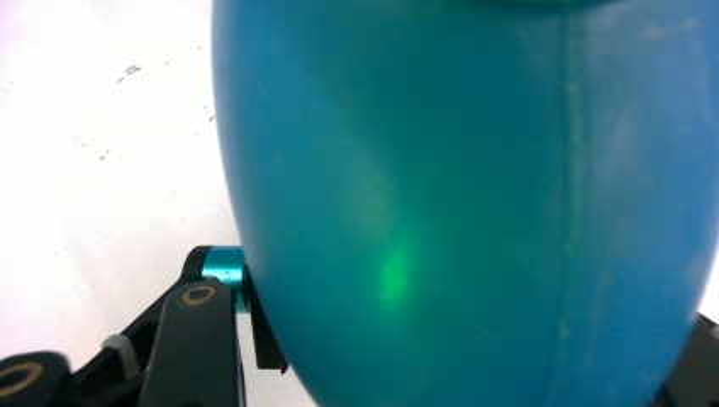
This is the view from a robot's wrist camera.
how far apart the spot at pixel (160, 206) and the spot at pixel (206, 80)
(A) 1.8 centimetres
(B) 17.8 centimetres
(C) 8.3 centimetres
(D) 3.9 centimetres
C
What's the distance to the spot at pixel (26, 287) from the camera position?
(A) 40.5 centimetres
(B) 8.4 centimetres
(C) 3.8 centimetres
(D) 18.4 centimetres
D
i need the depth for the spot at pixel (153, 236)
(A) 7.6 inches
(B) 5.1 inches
A
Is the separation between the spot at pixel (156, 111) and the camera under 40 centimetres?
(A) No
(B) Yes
B
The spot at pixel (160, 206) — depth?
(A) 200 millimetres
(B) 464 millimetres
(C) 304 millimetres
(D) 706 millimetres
A
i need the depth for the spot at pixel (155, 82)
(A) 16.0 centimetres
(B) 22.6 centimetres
B
